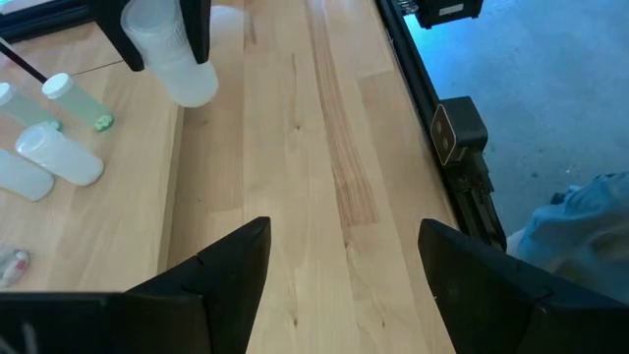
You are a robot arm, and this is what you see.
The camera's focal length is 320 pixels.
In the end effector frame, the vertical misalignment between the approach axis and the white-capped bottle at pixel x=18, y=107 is 1.5 centimeters up.
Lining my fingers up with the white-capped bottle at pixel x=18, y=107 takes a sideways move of 32.0 centimeters left.
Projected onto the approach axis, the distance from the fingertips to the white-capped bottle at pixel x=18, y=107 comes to 23.3 centimeters.
